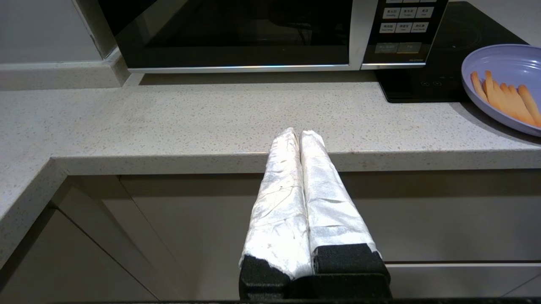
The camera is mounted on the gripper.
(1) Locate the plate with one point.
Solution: (503, 84)
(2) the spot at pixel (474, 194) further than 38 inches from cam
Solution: no
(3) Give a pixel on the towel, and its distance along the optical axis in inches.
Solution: not in the image
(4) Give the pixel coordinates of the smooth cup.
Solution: not in this picture
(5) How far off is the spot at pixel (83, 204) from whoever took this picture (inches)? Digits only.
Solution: 18.1
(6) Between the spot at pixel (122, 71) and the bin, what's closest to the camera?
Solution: not found
